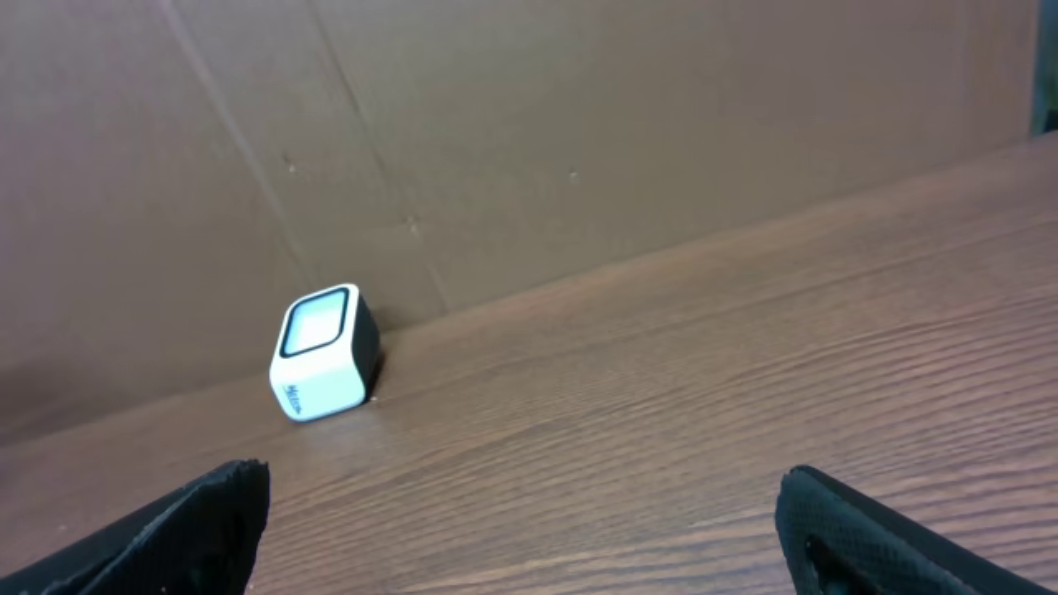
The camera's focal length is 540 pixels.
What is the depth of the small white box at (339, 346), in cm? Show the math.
Physical size ≈ 11.2 cm
Edge pixels: (270, 370), (378, 334)
Size in pixels = √((378 - 270)² + (370 - 334)²) = 114 px
Depth = focal length · physical size / size in pixels = 540 · 11.2 / 114 = 53.1 cm
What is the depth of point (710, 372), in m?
0.396
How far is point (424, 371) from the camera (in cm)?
54.6
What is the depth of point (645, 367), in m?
0.428
